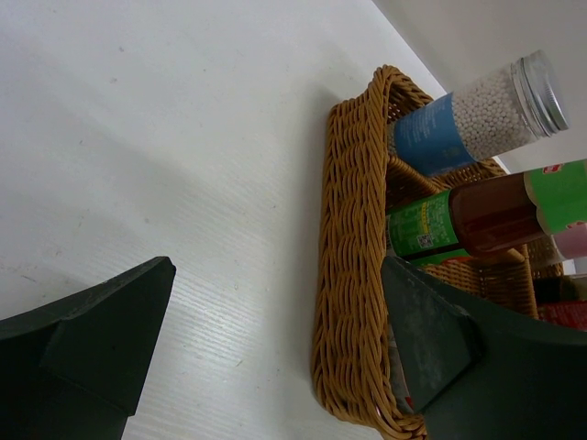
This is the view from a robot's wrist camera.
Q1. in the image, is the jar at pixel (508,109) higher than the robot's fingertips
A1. Yes.

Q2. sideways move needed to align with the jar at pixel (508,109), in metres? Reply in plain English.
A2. To line the gripper up with the jar at pixel (508,109), it needs to move 0.154 m to the right.

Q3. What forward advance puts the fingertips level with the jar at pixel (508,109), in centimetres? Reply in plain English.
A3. Along where the gripper points, the separation between its tips and the jar at pixel (508,109) is 12.9 cm.

